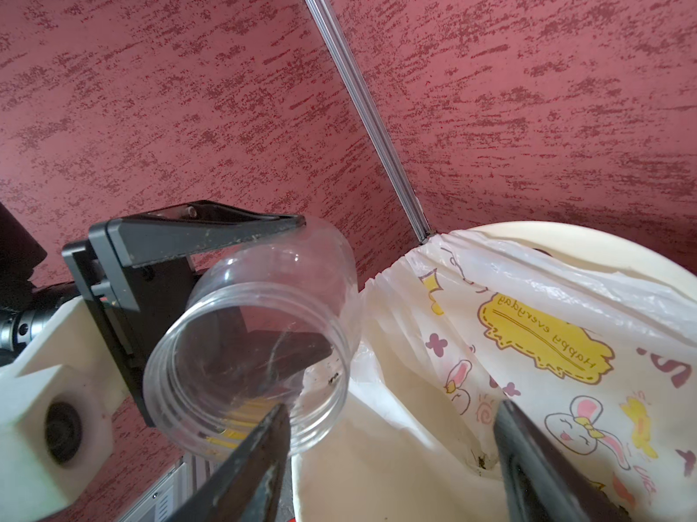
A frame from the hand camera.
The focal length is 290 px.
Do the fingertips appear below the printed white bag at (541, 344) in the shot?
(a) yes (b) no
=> (a)
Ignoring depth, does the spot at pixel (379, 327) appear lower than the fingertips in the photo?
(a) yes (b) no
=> (b)
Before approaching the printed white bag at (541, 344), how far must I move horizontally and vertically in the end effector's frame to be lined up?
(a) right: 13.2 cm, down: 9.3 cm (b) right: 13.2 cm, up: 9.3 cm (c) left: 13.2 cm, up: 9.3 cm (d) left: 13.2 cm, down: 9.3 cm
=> (a)
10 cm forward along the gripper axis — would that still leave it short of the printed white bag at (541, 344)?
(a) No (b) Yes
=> (b)
